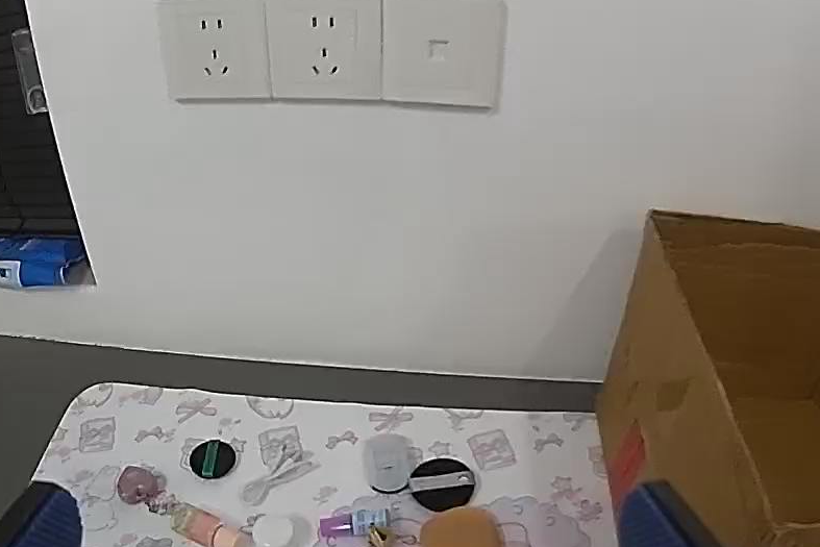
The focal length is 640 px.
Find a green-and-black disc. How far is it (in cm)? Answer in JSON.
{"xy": [215, 456], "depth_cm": 56.5}
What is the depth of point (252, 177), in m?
0.495
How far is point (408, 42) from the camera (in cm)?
39.5
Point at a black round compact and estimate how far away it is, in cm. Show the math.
Position in the image: (444, 482)
Edges: (409, 492), (475, 475)
Apparent span = sqrt((475 - 409)^2 + (492 - 475)^2) = 68 px
Actual span ≈ 5.9 cm
Depth = focal length * actual span / apparent span = 640 * 5.9 / 68 = 55.5 cm
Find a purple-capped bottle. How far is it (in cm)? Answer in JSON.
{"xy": [353, 522], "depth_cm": 50.6}
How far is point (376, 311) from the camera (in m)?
0.567
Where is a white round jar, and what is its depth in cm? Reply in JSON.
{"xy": [277, 535], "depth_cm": 50.4}
